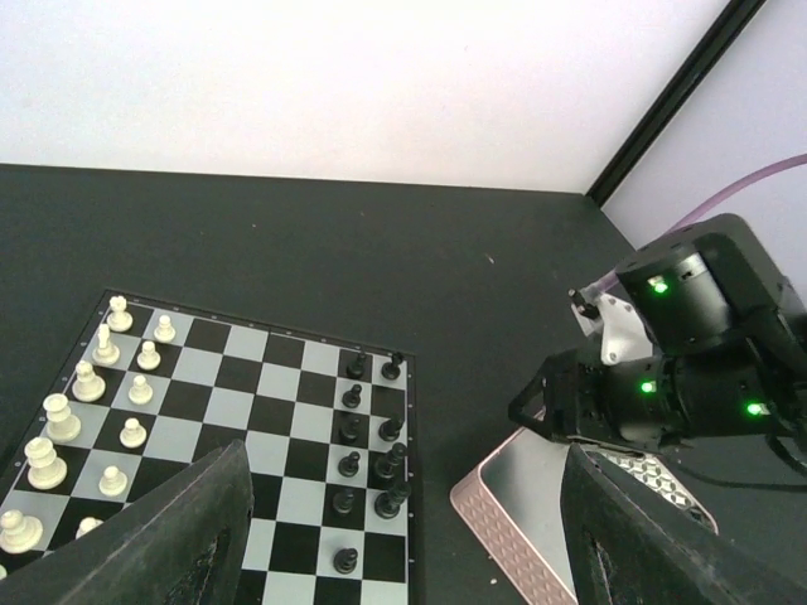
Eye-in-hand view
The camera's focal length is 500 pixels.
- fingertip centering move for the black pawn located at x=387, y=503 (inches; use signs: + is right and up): [-1, -9]
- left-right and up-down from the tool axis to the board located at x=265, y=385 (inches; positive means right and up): [-5, -6]
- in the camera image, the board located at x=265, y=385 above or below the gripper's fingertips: above
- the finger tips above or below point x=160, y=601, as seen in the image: above
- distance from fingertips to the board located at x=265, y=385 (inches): 13
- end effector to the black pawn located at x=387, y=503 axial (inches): 8
